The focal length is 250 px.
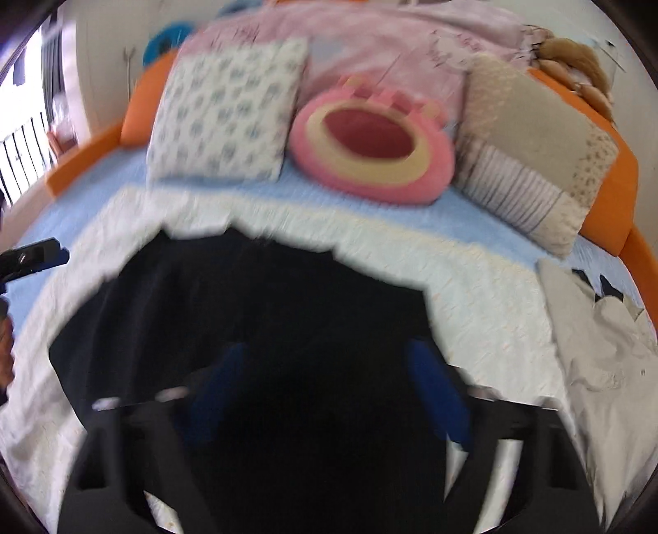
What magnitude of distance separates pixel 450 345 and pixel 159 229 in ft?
1.600

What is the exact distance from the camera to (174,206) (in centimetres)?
42.7

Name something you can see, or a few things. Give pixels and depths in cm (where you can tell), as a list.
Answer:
- pink cushion (370, 148): 41.1 cm
- blue sheet (473, 222): 46.6 cm
- pale garment (605, 349)
- patterned pillow (230, 111): 43.9 cm

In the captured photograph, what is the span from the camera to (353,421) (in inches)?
7.45

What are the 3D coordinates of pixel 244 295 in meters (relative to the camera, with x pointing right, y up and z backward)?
(-0.096, -0.025, -0.278)

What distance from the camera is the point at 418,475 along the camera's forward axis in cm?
15.4

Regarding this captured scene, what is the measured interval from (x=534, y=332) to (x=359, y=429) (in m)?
0.296

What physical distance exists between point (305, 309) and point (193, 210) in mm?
320

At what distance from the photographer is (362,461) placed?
0.164 m

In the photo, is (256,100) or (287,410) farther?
(256,100)

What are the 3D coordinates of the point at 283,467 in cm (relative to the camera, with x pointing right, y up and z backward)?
(-3.7, -15.7, -15.7)

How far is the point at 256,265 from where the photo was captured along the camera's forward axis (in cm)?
29.9

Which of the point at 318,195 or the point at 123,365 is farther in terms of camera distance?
the point at 318,195

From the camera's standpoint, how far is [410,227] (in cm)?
42.9

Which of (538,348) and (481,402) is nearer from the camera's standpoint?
(481,402)

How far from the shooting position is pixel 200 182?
51.8 cm

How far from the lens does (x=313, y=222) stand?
0.409m

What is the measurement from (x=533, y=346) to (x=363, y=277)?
268mm
